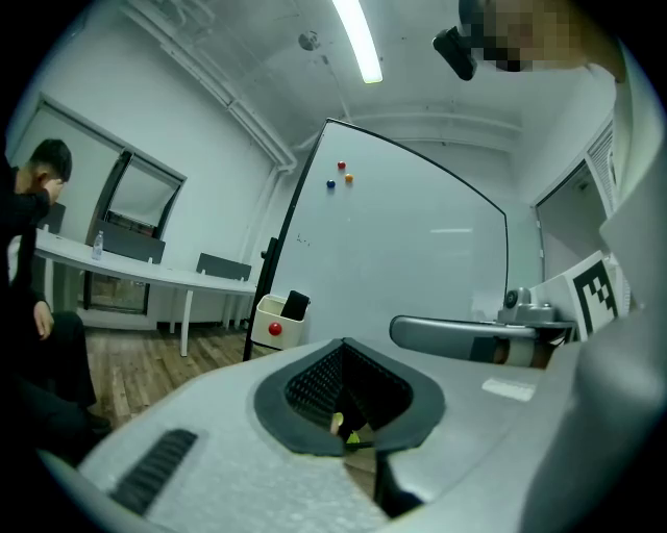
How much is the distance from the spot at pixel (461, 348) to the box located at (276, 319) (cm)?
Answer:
approx. 35.1 cm
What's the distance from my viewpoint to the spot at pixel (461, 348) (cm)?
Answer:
approx. 7.0 cm
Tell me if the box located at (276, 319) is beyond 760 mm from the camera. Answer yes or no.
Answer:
no
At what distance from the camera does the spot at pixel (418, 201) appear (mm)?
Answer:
approx. 551 mm
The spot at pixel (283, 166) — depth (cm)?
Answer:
approx. 231.7 cm
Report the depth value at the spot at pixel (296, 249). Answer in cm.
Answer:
approx. 46.6 cm
